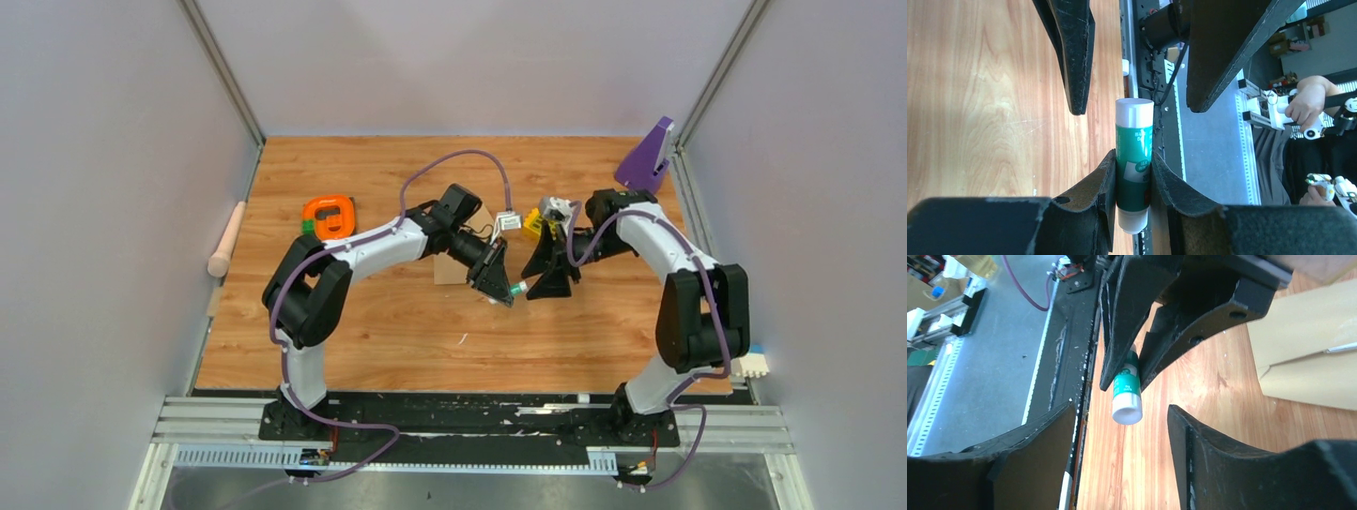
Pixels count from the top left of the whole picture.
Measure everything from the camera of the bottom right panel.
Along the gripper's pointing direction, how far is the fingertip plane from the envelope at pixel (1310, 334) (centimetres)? 12.7 centimetres
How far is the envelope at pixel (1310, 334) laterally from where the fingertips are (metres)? 0.214 metres right
